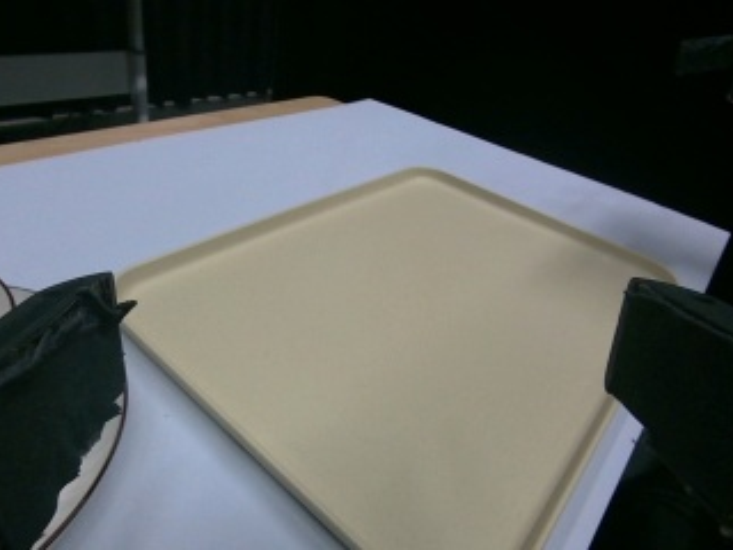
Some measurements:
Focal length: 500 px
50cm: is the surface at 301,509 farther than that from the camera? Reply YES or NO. NO
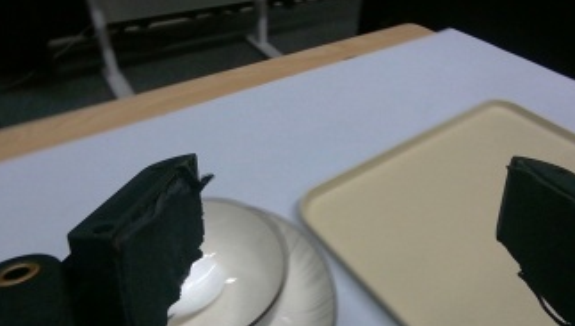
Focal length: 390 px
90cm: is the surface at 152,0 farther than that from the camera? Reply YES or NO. YES
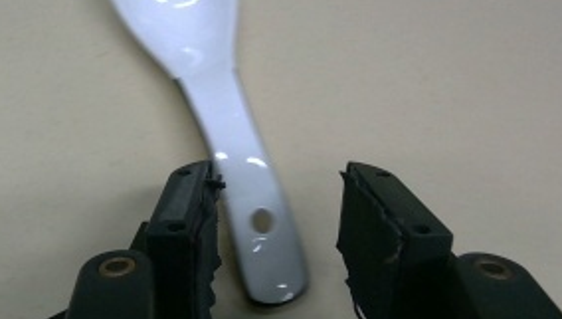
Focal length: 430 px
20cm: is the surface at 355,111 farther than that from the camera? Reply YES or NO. NO
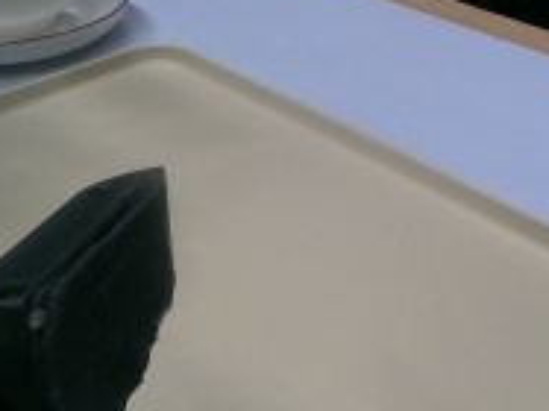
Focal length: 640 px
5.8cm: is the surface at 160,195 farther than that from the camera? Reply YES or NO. YES
